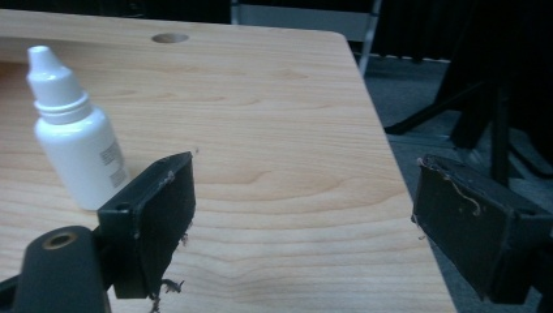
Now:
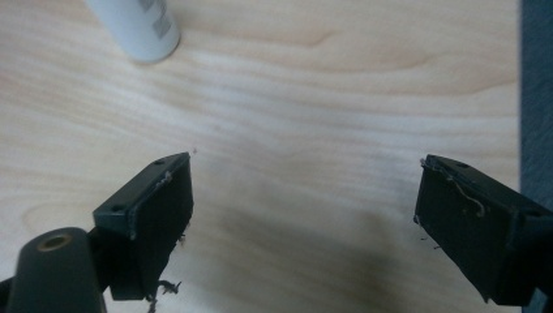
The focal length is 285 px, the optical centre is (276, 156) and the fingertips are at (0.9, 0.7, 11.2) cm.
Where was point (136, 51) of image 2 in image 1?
[90, 201]
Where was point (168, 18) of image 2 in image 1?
[124, 171]
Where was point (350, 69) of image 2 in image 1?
[282, 197]
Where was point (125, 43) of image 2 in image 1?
[81, 195]
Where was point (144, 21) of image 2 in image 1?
[104, 172]
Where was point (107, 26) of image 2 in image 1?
[65, 183]
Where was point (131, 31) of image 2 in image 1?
[89, 183]
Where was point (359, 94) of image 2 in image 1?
[293, 215]
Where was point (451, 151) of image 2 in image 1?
[380, 249]
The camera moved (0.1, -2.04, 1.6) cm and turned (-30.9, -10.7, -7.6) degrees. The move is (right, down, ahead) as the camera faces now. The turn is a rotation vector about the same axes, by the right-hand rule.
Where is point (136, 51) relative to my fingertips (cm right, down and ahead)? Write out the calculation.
Same point in image 1: (90, 201)
Lens distortion: small, but the point shifts too little to triangulate reliably
Depth ≈ 13.8 cm
Right of the camera = (x - centre x) · depth / focal length = (136 - 276) · 13.8 / 285 = -6.8 cm
Down from the camera = (y - centre y) · depth / focal length = (51 - 156) · 13.8 / 285 = -5.1 cm
Offset = (right, down, depth) - fingertips = (-6.8, -5.1, 13.8) - (0.9, 0.7, 11.2) = (-7.7, -5.8, 2.6) cm
Between the fingers? no
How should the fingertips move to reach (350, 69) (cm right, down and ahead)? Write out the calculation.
Same point in image 1: (282, 197)
Lens distortion: small
Without the rotation = (282, 197) rotated by (30.9, 10.7, 7.6) degrees = (345, 40)
Parallax in y = 40 - 69 = -29 px
Pixels from centre = 40 - 156 = -116 px
Depth = (focal length · move down - pixels from centre · move ahead) / parallax = (285 · (-2.04) - (-116) · 1.6) / (-29) = (-581.4 - (-185.6)) / (-29) = -395.8 / (-29) = 13.6 cm
Right of the camera = (x - centre x) · depth / focal length = (350 - 276) · 13.6 / 285 = 3.5 cm
Down from the camera = (y - centre y) · depth / focal length = (69 - 156) · 13.6 / 285 = -4.2 cm
Offset = (right, down, depth) - fingertips = (3.5, -4.2, 13.6) - (0.9, 0.7, 11.2) = (2.6, -4.9, 2.4) cm
Between the fingers? no
